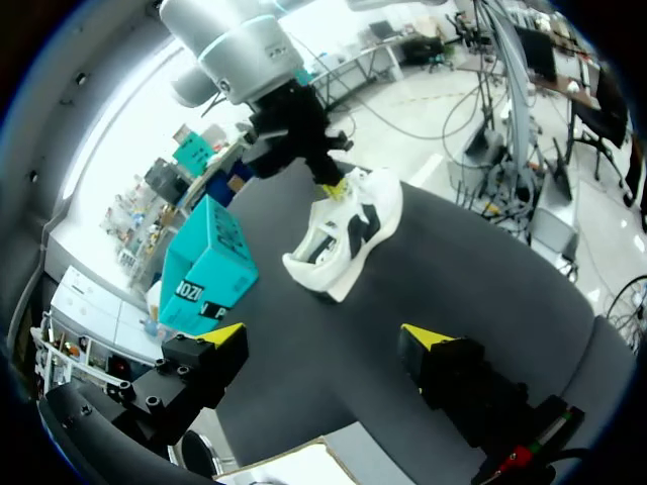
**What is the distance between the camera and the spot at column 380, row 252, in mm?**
Looks like 378 mm.

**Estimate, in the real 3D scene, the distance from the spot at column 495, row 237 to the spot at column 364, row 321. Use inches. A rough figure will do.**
Around 10 in, point to point.

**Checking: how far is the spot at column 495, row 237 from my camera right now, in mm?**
It's 265 mm away.

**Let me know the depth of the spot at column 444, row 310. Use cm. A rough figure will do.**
The depth is 26 cm.

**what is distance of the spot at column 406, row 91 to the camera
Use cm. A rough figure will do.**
It's about 232 cm away.

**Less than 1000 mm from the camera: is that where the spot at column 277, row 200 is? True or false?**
true

